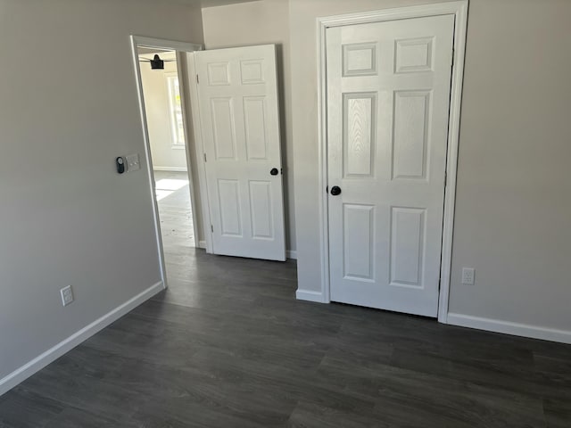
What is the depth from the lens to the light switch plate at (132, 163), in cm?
323.4
